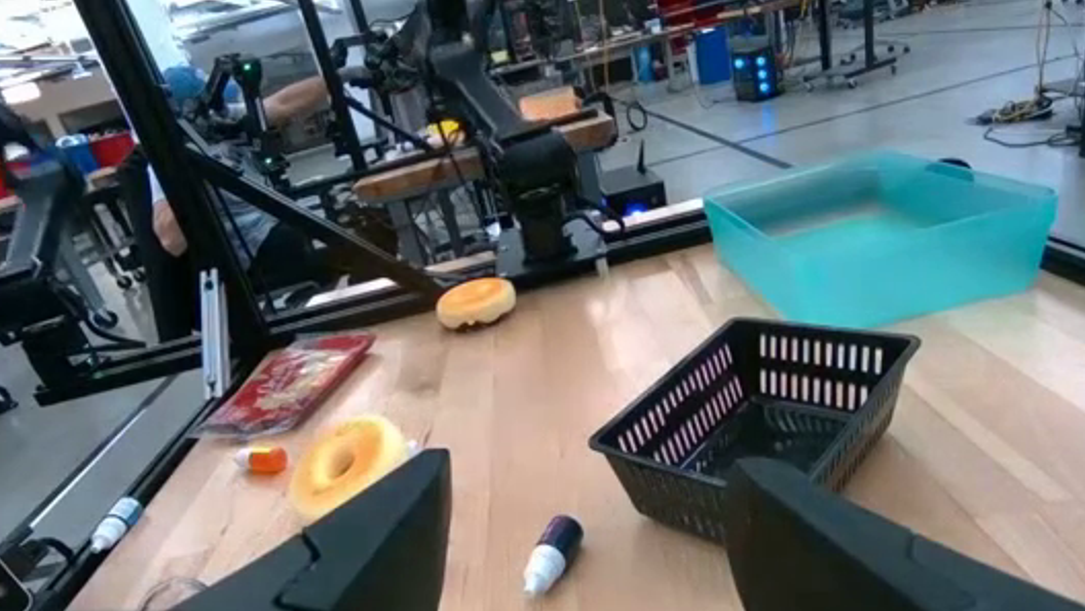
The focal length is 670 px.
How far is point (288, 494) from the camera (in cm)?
47.6
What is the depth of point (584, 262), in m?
0.727
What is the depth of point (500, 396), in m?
0.530
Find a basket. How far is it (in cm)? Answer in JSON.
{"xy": [781, 391], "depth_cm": 41.7}
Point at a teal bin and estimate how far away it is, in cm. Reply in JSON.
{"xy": [853, 212], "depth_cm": 67.6}
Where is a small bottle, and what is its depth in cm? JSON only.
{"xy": [557, 544], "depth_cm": 33.7}
